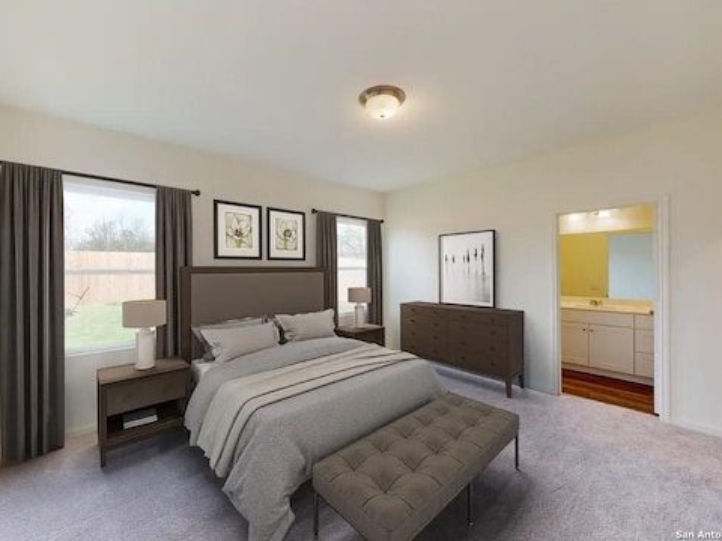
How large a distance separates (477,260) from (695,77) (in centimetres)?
254

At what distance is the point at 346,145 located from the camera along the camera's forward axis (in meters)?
3.50

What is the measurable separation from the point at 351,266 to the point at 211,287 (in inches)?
86.7

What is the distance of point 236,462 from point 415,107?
2755 millimetres

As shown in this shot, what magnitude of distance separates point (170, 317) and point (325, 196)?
2.49 m

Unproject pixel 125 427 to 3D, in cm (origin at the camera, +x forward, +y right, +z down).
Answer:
(261, -179, 120)

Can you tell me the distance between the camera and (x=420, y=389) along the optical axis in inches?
106

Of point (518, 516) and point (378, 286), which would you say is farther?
point (378, 286)

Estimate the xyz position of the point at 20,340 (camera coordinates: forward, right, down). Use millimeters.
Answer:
(2581, -2578, 529)

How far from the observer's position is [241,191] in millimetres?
3935

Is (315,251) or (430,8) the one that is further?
(315,251)

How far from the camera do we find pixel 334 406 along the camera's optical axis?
2.17 m

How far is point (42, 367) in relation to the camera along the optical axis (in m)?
2.66

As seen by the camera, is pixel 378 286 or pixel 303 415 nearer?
pixel 303 415

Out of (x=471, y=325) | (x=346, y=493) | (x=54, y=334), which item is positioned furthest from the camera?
(x=471, y=325)

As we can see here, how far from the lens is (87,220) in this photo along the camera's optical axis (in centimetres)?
302

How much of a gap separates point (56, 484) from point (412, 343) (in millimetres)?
3757

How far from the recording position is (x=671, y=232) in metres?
3.12

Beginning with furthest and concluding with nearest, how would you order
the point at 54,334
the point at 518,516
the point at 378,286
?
the point at 378,286 → the point at 54,334 → the point at 518,516

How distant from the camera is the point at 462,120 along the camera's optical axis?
2982 millimetres

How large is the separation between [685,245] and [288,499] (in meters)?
3.73

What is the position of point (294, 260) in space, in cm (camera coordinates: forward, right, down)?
(438, -85, -13)

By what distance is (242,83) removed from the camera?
2331mm
